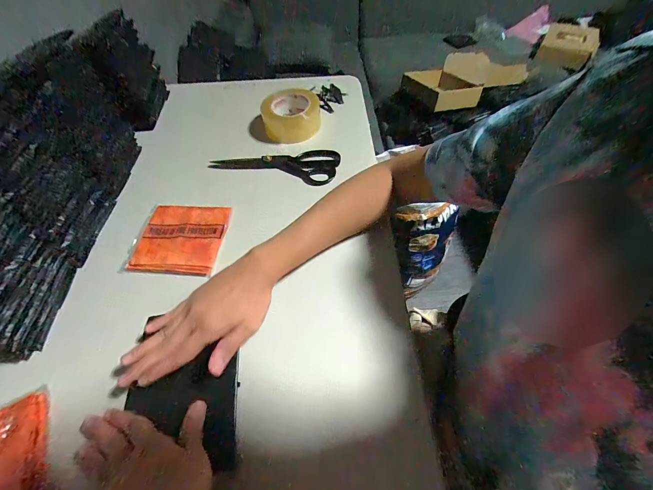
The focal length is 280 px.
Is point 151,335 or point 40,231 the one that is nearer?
point 151,335

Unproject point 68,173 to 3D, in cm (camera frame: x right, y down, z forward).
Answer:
(-38.1, -10.5, 41.8)

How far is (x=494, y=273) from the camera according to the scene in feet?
1.029

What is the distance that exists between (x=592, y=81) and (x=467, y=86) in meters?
1.091

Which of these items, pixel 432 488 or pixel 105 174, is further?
pixel 105 174

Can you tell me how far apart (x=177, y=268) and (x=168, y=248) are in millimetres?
36

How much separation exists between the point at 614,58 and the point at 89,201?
0.631m

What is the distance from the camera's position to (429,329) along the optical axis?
20.98 inches

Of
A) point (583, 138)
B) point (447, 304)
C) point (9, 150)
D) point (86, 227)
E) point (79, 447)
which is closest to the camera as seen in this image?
point (583, 138)

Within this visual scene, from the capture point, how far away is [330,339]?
39.9 cm

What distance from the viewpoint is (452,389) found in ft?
1.144

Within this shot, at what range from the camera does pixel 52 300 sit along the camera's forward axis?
1.232 ft

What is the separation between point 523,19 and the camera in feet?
5.462

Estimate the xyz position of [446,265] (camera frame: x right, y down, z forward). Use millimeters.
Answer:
(534, 90, 1260)

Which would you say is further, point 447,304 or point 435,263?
point 447,304

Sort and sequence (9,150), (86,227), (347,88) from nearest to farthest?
(9,150)
(86,227)
(347,88)

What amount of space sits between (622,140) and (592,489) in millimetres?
245

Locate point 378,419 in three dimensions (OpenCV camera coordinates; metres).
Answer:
(0.064, 0.215, 0.350)

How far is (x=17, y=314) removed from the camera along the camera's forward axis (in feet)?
1.099

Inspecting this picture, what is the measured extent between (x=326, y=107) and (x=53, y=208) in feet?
1.718

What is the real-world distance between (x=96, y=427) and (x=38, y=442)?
0.054 m

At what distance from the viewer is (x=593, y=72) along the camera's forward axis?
206 mm

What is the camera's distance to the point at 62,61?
42.4 cm
